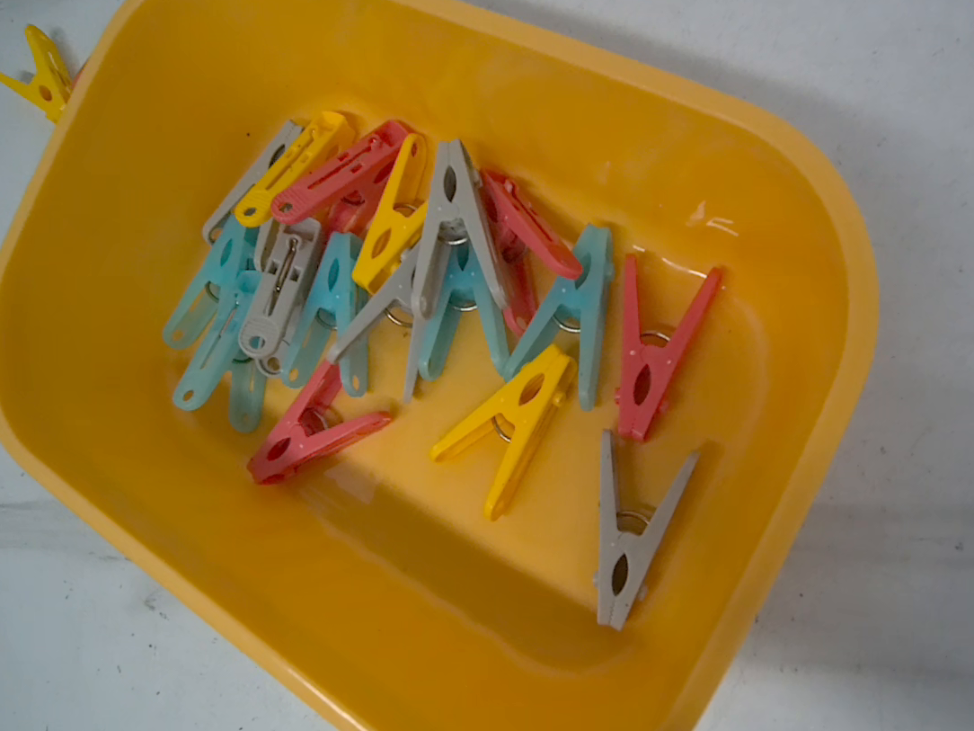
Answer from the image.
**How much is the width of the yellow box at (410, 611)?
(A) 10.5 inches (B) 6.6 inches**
B

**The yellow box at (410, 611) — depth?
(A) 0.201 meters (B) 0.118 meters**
A

